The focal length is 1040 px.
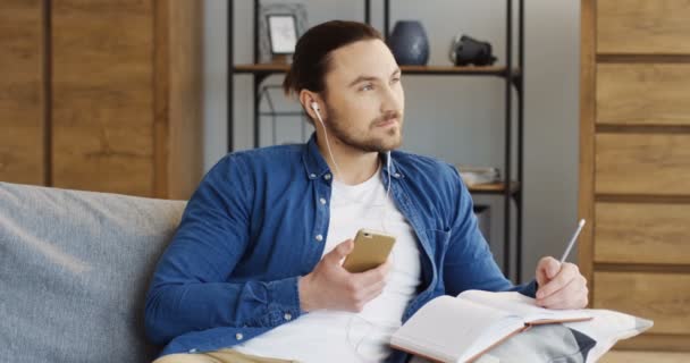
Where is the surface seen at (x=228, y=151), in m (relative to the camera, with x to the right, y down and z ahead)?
(-0.47, -0.12, 4.17)

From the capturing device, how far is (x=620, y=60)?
12.2 feet

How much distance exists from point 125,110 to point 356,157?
2.25 m

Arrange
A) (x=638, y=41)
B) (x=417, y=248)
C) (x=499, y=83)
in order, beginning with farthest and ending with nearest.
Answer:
(x=499, y=83) → (x=638, y=41) → (x=417, y=248)

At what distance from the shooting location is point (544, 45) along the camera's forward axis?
4285 millimetres

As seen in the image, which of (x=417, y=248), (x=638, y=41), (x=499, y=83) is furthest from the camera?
(x=499, y=83)

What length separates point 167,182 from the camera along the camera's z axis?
4012 millimetres

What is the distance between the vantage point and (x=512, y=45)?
14.0ft

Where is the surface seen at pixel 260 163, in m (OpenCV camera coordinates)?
(-0.15, -0.03, 1.87)

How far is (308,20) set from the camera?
4.40m

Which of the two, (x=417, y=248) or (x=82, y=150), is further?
(x=82, y=150)

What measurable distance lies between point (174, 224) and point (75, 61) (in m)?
2.31

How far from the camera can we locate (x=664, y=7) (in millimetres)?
3660

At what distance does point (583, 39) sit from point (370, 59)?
6.55 ft

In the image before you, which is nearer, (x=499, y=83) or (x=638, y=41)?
(x=638, y=41)

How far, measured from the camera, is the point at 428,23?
4.35 meters

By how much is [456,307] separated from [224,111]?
2954mm

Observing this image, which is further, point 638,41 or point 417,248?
point 638,41

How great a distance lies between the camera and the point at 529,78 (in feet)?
14.1

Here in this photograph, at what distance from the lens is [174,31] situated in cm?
399

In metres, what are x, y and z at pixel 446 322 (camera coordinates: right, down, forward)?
(0.16, 0.22, 1.61)

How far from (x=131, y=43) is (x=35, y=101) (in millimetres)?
432

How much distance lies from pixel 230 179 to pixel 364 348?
0.38 m
